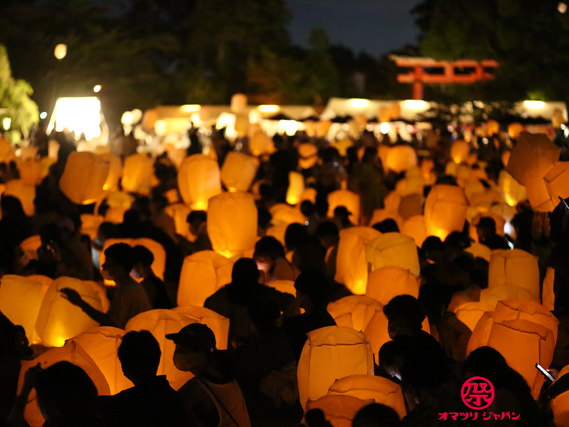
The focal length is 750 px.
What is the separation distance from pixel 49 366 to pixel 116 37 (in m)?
26.3

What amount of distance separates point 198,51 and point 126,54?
1331cm

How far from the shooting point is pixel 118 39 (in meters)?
29.6

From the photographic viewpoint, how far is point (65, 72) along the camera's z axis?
2380cm

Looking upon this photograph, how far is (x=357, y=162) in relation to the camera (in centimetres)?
947

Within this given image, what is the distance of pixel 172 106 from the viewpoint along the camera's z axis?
31217 mm

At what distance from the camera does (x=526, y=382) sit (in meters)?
3.43

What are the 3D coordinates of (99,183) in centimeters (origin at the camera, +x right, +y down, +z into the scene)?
(-184, -30, 741)

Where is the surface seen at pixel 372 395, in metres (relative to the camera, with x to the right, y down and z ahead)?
(0.35, 0.72, 2.96)

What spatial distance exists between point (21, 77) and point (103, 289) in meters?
18.3

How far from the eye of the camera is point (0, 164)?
10.8 meters

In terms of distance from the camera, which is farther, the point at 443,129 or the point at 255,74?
the point at 255,74

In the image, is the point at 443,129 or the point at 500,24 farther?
the point at 500,24

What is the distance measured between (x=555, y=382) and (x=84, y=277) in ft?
12.0

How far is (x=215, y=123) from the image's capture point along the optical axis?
23119 mm

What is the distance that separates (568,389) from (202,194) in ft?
16.4

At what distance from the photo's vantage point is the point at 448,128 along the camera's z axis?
19.1m

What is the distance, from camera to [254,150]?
14987 millimetres

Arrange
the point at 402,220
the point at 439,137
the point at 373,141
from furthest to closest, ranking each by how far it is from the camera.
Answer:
the point at 439,137
the point at 373,141
the point at 402,220

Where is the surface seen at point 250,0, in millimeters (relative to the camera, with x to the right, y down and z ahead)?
(-1720, -10873, 37984)

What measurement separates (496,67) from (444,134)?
16721 millimetres

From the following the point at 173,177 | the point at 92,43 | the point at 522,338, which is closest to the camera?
the point at 522,338

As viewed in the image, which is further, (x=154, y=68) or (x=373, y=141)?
(x=154, y=68)
